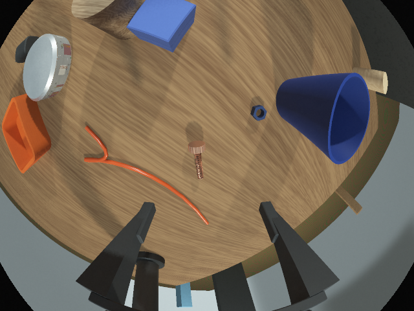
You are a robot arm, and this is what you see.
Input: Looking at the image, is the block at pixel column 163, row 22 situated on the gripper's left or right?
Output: Left.
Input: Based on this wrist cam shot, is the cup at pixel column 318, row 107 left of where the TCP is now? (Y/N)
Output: N.
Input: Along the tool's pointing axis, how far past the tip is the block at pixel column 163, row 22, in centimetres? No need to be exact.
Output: Around 2 centimetres.
